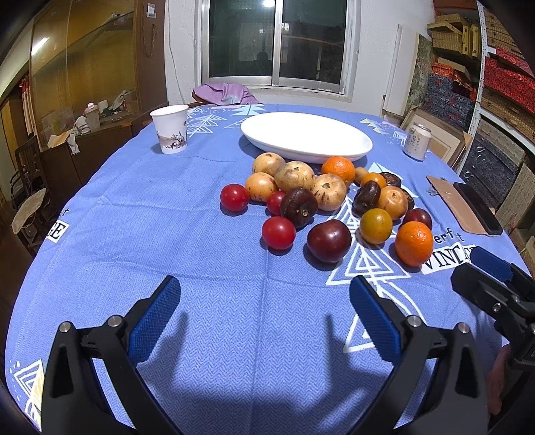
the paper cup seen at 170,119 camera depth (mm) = 299
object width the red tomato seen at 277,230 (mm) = 30
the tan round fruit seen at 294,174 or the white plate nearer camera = tan round fruit
